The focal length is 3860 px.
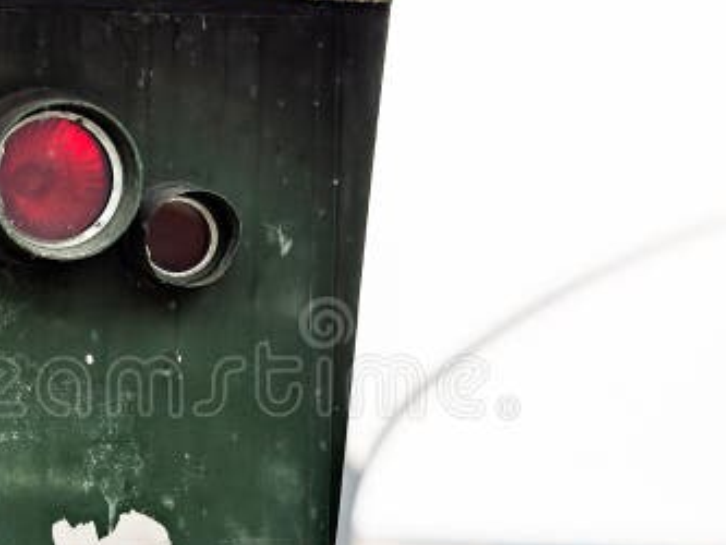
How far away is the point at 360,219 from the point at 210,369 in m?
0.28

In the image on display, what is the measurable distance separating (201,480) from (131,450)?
0.34ft

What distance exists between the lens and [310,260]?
173 inches

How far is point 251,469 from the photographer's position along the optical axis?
4319 millimetres

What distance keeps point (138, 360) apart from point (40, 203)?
0.21 metres

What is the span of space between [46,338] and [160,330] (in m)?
0.13

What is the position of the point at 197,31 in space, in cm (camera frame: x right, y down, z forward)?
(-19, -27, 436)

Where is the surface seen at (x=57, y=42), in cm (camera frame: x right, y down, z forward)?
(-34, -26, 428)

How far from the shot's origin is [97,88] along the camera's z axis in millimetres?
4297

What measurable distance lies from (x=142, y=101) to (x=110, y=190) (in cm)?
12

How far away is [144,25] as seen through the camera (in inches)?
170

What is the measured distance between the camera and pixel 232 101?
437cm

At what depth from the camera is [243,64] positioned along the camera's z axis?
4.40 metres

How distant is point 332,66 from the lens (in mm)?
4454

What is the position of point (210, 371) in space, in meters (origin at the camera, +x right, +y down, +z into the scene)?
(-0.17, 0.11, 4.30)

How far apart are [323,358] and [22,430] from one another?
379mm

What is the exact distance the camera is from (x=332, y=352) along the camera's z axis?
4361 mm

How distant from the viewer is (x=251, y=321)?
4.34 m
